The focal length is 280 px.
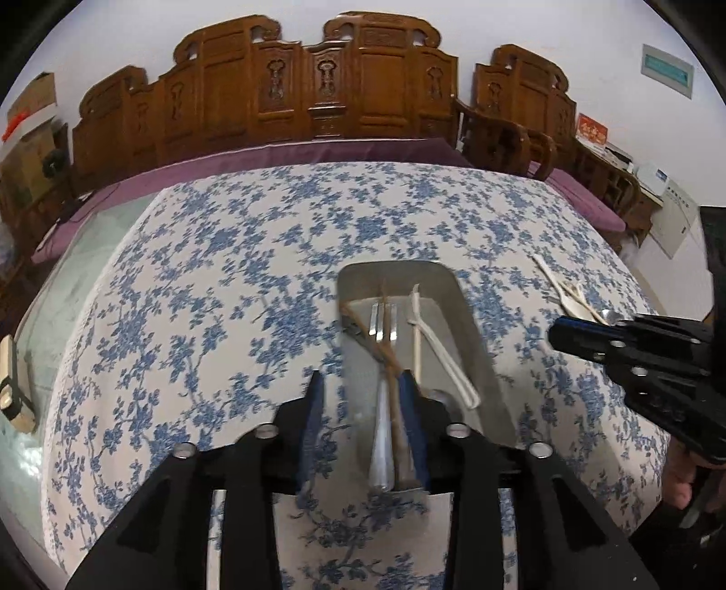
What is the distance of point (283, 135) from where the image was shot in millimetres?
1004

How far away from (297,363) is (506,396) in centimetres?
21.0

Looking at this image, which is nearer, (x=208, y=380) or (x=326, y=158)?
(x=208, y=380)

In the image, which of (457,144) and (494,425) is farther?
(457,144)

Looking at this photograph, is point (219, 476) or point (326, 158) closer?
point (219, 476)

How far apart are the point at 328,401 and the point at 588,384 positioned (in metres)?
0.31

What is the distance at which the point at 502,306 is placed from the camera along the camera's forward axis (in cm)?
32.0

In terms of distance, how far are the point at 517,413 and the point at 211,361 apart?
1.026 feet

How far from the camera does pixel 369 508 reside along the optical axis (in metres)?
0.18

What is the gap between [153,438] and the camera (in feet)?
0.63

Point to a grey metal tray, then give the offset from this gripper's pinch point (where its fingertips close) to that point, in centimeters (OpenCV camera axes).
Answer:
(394, 272), offset (3.4, -7.3, 15.9)

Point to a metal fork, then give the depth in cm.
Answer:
(383, 435), 21.6 cm

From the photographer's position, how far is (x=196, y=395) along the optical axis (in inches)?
9.02

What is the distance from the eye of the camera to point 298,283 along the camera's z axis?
326mm

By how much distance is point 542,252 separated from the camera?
40.7 cm

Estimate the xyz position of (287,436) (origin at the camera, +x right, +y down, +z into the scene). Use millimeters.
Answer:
(-23, 40, 78)

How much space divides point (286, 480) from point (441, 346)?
23.0 centimetres

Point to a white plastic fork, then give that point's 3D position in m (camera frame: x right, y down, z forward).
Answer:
(435, 345), at (0.073, 0.036, 0.272)

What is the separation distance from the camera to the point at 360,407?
23.4 centimetres

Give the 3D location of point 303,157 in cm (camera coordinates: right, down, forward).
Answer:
(-21.1, -53.7, 87.4)

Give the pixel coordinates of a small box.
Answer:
(13, 390)
